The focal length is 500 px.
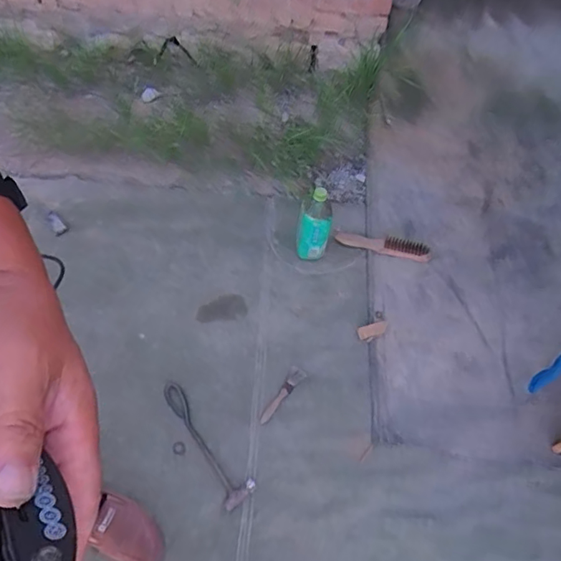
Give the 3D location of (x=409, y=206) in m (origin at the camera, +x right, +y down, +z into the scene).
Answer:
(0.351, -0.202, 1.357)

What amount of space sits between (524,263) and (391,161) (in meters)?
0.456

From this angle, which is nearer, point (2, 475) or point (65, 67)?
point (2, 475)

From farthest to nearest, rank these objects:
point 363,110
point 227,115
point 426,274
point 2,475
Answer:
point 227,115 > point 363,110 > point 426,274 > point 2,475

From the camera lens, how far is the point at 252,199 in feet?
4.723

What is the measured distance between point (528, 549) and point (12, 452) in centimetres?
104.3

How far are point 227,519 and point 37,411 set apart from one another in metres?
0.846

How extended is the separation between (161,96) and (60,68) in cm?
39.8

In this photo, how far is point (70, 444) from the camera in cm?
24.5

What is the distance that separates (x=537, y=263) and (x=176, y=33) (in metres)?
1.356

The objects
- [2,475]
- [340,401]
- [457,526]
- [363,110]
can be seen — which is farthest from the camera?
[363,110]

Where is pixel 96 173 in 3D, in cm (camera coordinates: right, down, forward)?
(-56.7, -32.9, 153.0)

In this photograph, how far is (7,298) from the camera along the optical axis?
253mm

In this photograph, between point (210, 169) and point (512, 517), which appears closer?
point (512, 517)

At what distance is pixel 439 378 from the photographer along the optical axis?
44.43 inches

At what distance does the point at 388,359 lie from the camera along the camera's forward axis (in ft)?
3.783

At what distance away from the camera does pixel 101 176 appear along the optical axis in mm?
1525

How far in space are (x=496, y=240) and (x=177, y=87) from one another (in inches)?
44.26

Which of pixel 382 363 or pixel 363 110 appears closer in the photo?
pixel 382 363

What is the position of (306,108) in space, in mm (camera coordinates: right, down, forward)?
(86, -557, 1605)

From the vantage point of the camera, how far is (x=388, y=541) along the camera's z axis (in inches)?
37.45

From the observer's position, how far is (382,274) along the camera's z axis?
4.142 feet

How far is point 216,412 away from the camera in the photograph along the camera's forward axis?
3.588 ft
